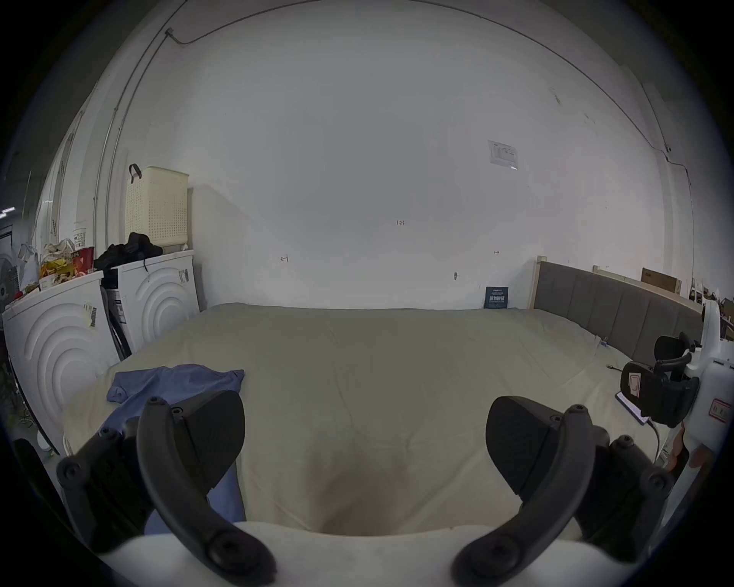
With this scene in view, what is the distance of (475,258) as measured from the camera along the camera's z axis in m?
1.16

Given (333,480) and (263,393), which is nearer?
(333,480)

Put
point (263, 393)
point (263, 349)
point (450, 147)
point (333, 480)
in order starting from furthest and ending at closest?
1. point (450, 147)
2. point (263, 349)
3. point (263, 393)
4. point (333, 480)

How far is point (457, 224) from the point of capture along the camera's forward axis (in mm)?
1114

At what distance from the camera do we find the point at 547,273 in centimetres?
100.9

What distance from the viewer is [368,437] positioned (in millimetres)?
363

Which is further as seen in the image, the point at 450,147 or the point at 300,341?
the point at 450,147

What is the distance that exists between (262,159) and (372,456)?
4.658ft

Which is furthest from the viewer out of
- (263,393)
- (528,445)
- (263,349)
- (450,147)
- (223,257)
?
(223,257)

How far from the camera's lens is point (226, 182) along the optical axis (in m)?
1.03

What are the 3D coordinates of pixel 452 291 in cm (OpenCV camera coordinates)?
(49.1, -2.1, 120.3)

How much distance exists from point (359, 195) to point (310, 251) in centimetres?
40.0

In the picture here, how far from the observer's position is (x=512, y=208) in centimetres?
108.1

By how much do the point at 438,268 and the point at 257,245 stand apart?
1.05m

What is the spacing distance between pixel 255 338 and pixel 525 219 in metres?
1.62

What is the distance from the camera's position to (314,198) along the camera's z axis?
1.08 meters

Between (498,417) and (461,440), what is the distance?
1.232 ft

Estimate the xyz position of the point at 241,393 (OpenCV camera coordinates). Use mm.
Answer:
(-317, 249, 452)

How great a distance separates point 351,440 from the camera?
0.35 metres

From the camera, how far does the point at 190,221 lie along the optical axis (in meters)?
1.08

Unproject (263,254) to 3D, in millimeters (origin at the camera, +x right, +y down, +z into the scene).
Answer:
(-600, -230, 1147)

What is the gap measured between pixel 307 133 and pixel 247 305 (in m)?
1.05

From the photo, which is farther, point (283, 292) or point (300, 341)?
point (283, 292)
